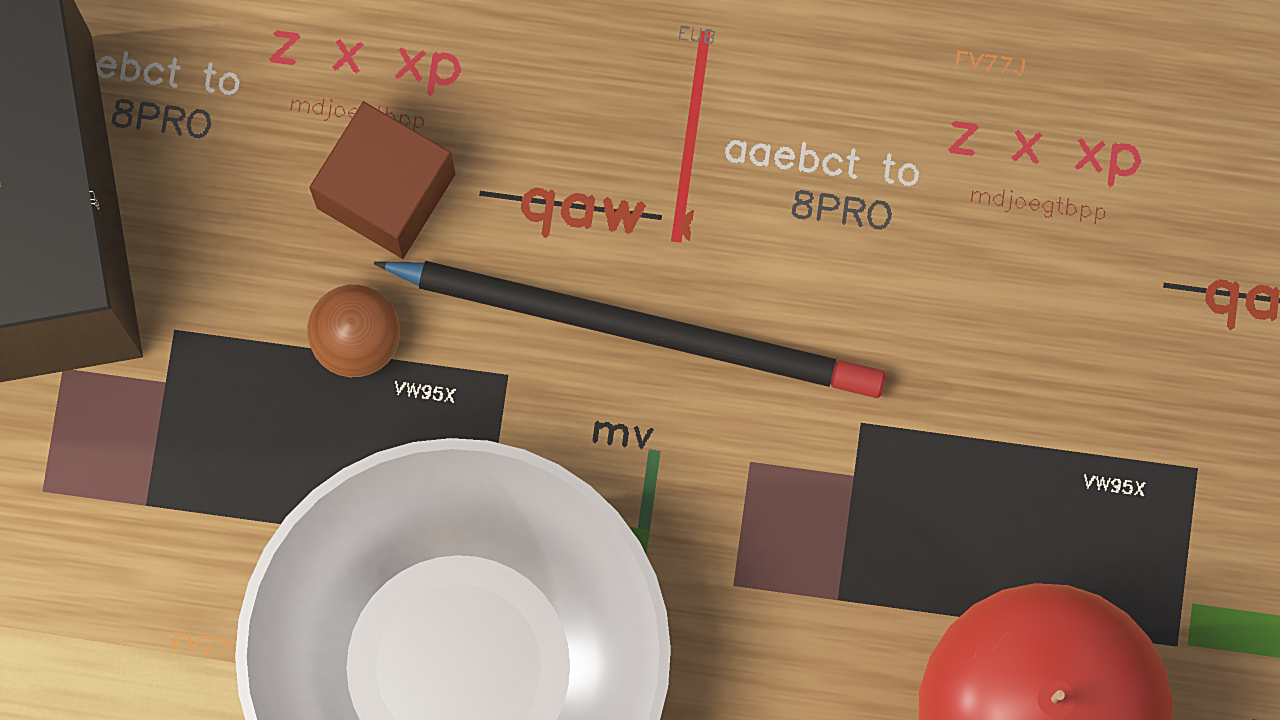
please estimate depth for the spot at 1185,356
118 centimeters
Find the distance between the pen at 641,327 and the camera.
118 centimeters
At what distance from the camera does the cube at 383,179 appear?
116 centimeters
